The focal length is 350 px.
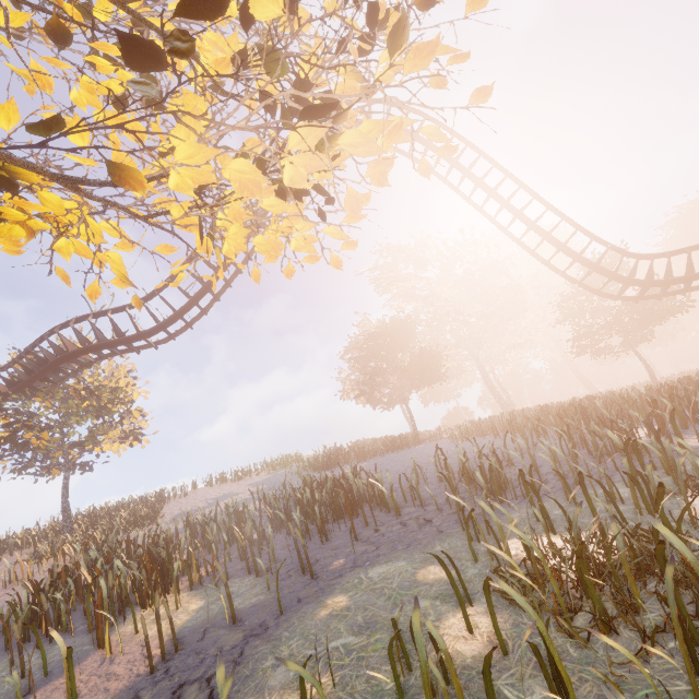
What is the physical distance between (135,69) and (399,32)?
344 cm

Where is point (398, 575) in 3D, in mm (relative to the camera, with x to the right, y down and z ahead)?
(795, 3688, 5715)

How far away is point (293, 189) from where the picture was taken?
470 cm

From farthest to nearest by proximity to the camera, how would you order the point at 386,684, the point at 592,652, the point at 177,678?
the point at 177,678 > the point at 386,684 > the point at 592,652

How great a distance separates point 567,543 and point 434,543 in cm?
231

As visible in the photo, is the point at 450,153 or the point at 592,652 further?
the point at 450,153

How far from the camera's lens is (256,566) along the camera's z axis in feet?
24.7

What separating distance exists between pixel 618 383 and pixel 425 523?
285 feet

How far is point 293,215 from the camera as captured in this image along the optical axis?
5367 mm

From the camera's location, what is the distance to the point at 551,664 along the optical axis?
2783 mm

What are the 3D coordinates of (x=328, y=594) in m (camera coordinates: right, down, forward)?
(-0.35, 4.03, 5.75)

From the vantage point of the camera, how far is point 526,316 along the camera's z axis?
161 ft

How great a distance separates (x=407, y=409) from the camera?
32094mm

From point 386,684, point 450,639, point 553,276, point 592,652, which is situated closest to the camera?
point 592,652

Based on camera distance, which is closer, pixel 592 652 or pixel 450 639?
pixel 592 652

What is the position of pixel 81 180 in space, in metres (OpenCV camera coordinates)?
(-2.74, -1.72, 3.57)

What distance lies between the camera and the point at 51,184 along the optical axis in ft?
17.8

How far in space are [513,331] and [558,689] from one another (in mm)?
47145

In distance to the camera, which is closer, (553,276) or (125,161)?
(125,161)

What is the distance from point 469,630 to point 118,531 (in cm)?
2063

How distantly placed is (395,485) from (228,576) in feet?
20.3

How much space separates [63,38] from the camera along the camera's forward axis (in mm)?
4488

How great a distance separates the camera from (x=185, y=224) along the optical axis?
4.79 m
